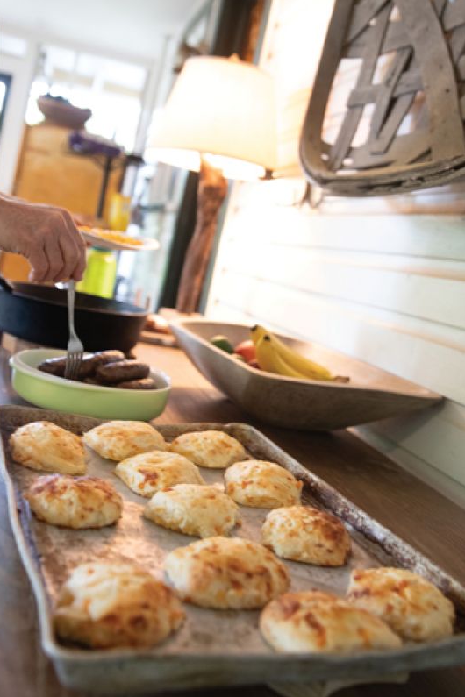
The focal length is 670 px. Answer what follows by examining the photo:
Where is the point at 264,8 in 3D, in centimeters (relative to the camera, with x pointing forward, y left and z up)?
(337, -17, 178)

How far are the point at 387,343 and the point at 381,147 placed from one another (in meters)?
0.47

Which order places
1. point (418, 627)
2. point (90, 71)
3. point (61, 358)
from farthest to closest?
point (90, 71) > point (61, 358) > point (418, 627)

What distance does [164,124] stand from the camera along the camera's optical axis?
93.4 inches

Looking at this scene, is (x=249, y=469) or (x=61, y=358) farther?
(x=61, y=358)

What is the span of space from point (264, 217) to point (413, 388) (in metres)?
1.51

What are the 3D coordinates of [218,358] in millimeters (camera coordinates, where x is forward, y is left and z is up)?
(1427, 29, -19)

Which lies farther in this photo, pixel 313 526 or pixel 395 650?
pixel 313 526

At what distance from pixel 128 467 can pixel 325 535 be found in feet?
0.96

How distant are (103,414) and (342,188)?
87 cm

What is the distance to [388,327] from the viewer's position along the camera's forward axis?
1.67 m

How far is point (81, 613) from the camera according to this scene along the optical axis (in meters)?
0.58

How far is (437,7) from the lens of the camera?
147 cm

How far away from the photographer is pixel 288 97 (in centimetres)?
285

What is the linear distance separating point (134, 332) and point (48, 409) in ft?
2.03

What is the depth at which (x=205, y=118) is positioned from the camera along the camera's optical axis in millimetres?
2261

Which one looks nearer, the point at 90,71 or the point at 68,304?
the point at 68,304

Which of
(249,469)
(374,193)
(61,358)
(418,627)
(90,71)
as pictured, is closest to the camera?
(418,627)

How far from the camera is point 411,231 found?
161cm

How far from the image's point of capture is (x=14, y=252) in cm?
128

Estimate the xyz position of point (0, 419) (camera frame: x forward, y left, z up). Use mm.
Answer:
(1003, 345, -104)

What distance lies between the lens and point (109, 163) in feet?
18.6

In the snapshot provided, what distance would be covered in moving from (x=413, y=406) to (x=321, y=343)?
666 mm
